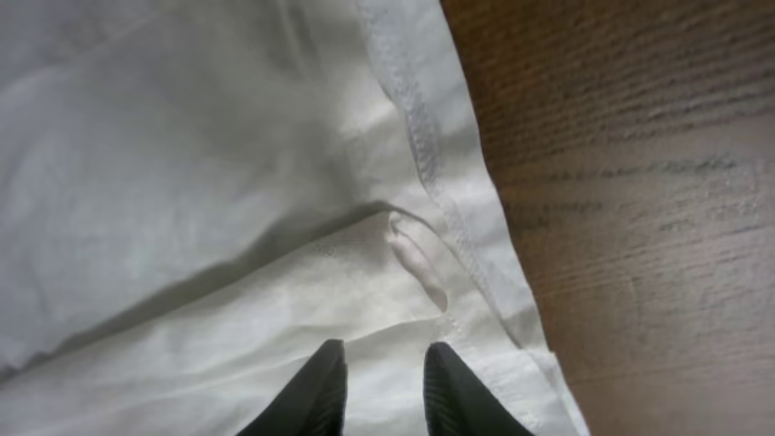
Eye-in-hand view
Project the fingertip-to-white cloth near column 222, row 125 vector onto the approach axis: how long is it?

62mm

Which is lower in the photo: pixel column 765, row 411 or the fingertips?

pixel column 765, row 411

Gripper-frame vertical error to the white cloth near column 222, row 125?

up: 44mm

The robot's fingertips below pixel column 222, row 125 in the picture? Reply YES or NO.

YES

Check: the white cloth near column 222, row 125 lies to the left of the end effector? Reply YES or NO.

YES

